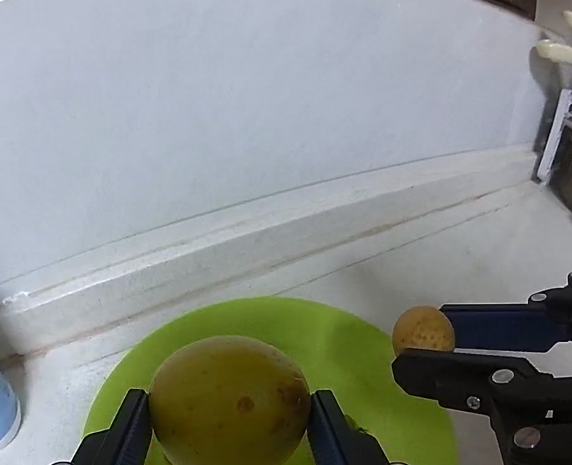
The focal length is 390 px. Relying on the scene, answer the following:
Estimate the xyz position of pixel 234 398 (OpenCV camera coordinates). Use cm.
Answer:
(-1.2, 4.2, 9.2)

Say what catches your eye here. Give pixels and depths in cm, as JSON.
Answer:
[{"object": "big yellow-green fruit", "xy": [229, 409], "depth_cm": 9.0}]

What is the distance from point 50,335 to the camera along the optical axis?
0.822 ft

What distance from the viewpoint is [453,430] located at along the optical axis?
20.1cm

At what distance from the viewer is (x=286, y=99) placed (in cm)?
27.9

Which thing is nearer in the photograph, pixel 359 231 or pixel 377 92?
pixel 377 92

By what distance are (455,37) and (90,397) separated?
44.7cm

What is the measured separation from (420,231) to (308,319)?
0.194 meters

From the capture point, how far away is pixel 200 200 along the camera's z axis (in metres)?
0.285

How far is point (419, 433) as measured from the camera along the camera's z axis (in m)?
0.205

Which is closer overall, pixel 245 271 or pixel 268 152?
pixel 268 152

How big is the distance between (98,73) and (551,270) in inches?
18.21

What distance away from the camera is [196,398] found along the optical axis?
9.1 centimetres

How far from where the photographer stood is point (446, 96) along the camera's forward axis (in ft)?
1.211

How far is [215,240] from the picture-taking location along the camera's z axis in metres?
0.299

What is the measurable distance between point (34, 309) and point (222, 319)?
0.453 feet

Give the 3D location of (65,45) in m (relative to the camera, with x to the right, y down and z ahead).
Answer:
(-0.117, -0.112, 0.178)
